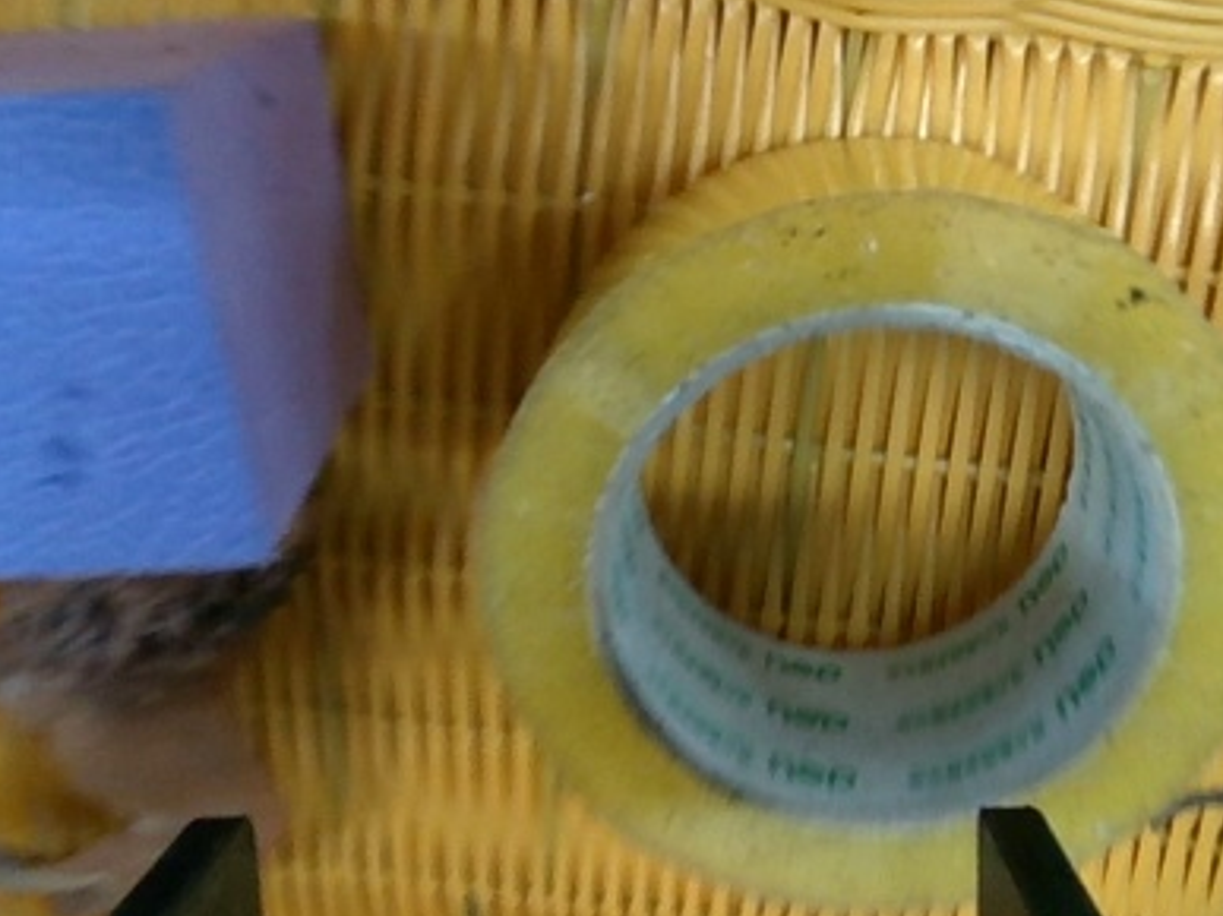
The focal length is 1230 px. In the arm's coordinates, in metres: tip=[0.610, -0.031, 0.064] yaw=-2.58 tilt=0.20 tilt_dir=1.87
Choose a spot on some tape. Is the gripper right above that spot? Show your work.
Tape: at (797, 772)
Going straight down, the gripper lands at: (633, 765)
Offset right in the picture: about 0.025 m
Offset up in the picture: about -0.007 m
Picture right, in the arm's axes = (cos(yaw), sin(yaw)) = (cos(-2.58), sin(-2.58)) = (-0.846, -0.533)
Picture up, in the arm's axes = (-sin(yaw), cos(yaw)) = (0.533, -0.846)
Move = offset right * picture right + offset up * picture up = 0.025 * (-0.846, -0.533) + (-0.007) * (0.533, -0.846) = (-0.025, -0.007) m
New position = tip + move = (0.610, -0.031) + (-0.025, -0.007) = (0.585, -0.038) m
Distance to move = sqrt((-0.025)^2 + (-0.007)^2) = 0.026 m
Lined up (within 0.02 m)? 0.026 >= 0.02, so no
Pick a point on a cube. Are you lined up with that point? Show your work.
Cube: at (33, 282)
Going straight down, the gripper lands at: (633, 765)
Offset right in the picture: about -0.066 m
Offset up in the picture: about 0.076 m
Picture right, in the arm's axes = (cos(yaw), sin(yaw)) = (cos(-2.58), sin(-2.58)) = (-0.846, -0.533)
Picture up, in the arm's axes = (-sin(yaw), cos(yaw)) = (0.533, -0.846)
Move = offset right * picture right + offset up * picture up = -0.066 * (-0.846, -0.533) + 0.076 * (0.533, -0.846) = (0.096, -0.029) m
New position = tip + move = (0.610, -0.031) + (0.096, -0.029) = (0.706, -0.060) m
Distance to move = sqrt(0.096^2 + (-0.029)^2) = 0.100 m
Lined up (within 0.02 m)? 0.100 >= 0.02, so no
